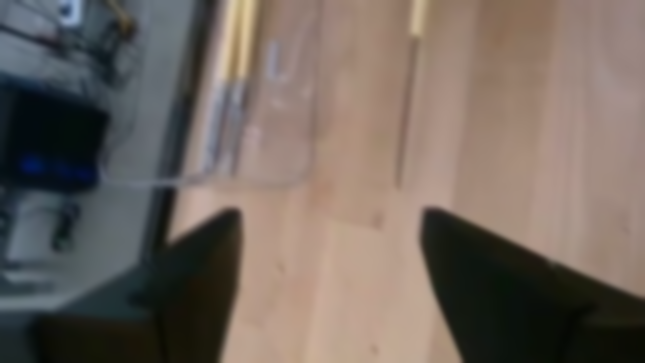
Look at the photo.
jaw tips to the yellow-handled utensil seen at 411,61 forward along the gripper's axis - 8.9 inches
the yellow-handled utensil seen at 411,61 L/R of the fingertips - Right
